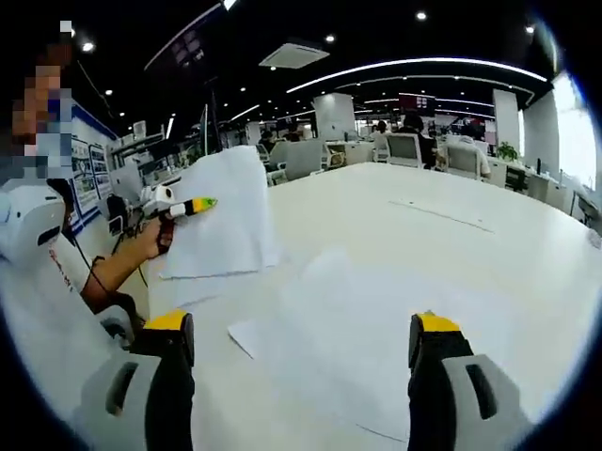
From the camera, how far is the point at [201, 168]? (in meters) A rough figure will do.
approximately 0.39m
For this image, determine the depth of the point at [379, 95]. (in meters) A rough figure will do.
approximately 4.80m
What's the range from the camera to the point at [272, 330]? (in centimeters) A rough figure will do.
approximately 19cm
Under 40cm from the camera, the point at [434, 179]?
no
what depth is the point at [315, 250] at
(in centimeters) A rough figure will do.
approximately 32cm
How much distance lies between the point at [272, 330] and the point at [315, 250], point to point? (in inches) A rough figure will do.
approximately 6in
